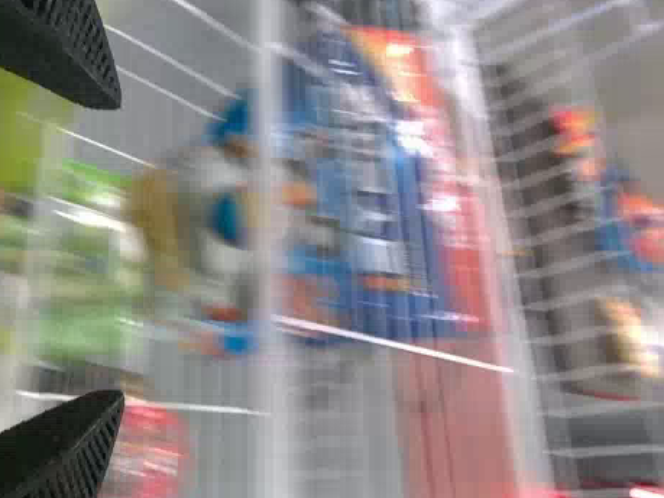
At what distance from the camera does the point at <235, 313> appear?
[A] 18.2 in [B] 30.4 in
[A] 18.2 in
Distance of the point at <143, 284> from the lens?
[A] 76.6 in [B] 19.8 in [C] 150.5 in [D] 39.0 in
[B] 19.8 in
The point at <240, 238> closer than 50 in to the lens?
[A] Yes [B] No
[A] Yes
What's the camera depth reading for the point at <282, 216>?
[A] 29.0 in [B] 18.0 in
[B] 18.0 in
Tell me the distance from the viewpoint to the point at <381, 152>.
[A] 10.1 in [B] 5.7 in [C] 18.0 in
[C] 18.0 in
Tell me if the point at <423, 269> is nearer to the camera than 25 in.
[A] Yes [B] No
[A] Yes
Is the gap between the camera and the point at <358, 64> smaller than 40 in?
[A] No [B] Yes
[B] Yes
